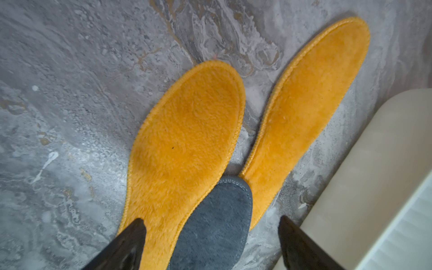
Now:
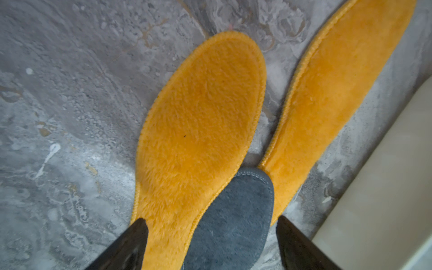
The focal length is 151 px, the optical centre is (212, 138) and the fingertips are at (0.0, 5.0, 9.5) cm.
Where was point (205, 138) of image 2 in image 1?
[191, 150]
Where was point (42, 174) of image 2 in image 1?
[39, 179]
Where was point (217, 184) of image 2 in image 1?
[201, 190]
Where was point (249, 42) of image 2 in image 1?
[230, 70]
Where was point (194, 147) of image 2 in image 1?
[181, 157]
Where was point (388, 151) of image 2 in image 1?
[354, 164]
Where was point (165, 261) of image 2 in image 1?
[152, 261]
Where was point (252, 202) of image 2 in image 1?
[233, 207]
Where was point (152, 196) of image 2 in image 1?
[141, 200]
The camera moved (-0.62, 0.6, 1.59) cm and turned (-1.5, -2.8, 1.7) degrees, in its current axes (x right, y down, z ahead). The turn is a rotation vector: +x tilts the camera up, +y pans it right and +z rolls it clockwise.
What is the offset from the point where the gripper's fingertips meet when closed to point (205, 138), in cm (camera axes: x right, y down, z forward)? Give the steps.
In image 1: (191, 150)
Lens distortion: small
With the camera's turn undone = (191, 150) rotated by (1.5, 2.8, -1.7) degrees = (199, 146)
Parallax in y = 146 - 138 = 8 px, too small to triangulate
Estimated depth ≈ 11.3 cm
Right of the camera = (x - centre x) * depth / focal length = (205 - 212) * 11.3 / 151 = -0.5 cm
Down from the camera = (y - centre y) * depth / focal length = (138 - 138) * 11.3 / 151 = 0.0 cm
From the fingertips = (right, down, depth) - fingertips = (-0.5, 0.0, 11.3) - (0.0, 5.0, 9.5) = (-0.5, -5.0, 1.8) cm
Would closing now pinch that exact spot? no
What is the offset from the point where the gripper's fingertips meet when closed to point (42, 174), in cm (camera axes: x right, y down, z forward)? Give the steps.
In image 1: (39, 179)
Lens distortion: small
With the camera's turn undone = (39, 179) rotated by (1.5, 2.8, -1.7) degrees = (57, 177)
Parallax in x = 57 - 42 = 15 px
Pixels from centre = 57 - 212 = -155 px
Depth = (focal length * move right - pixels from centre * move ahead) / parallax = (151 * (-0.62) - (-155) * 1.59) / 15 = (-93.62 - (-246.45)) / 15 = 152.83 / 15 = 10.2 cm
Right of the camera ≈ -11.5 cm
Down from the camera ≈ 2.2 cm
From the fingertips = (right, down, depth) - fingertips = (-11.5, 2.2, 10.2) - (0.0, 5.0, 9.5) = (-11.5, -2.8, 0.7) cm
Would closing now pinch that exact spot? no
